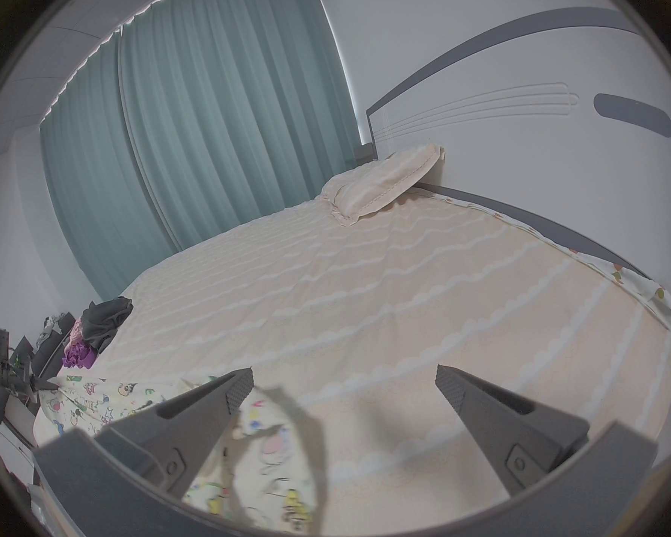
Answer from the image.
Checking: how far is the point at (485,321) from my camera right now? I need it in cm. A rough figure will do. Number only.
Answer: 19
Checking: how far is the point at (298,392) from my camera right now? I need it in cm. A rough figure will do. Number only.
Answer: 19
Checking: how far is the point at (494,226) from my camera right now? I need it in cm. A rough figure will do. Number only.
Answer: 36
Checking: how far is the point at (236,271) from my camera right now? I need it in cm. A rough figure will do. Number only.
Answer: 53
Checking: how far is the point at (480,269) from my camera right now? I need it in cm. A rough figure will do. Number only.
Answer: 26
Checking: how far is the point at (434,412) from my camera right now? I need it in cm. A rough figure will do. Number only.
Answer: 13
